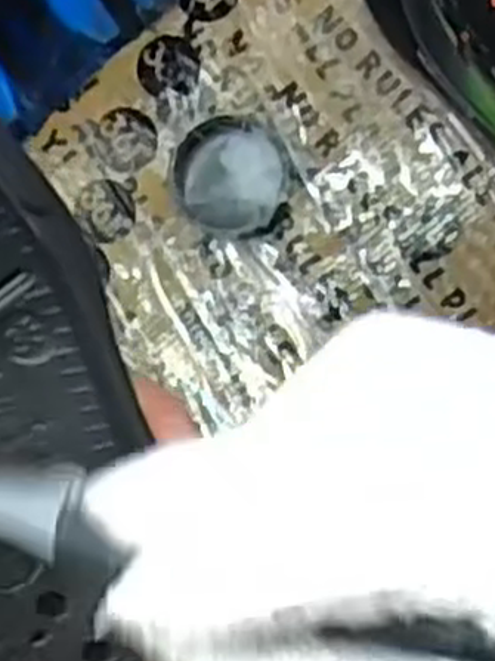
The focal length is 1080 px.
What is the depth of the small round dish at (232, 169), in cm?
56.4
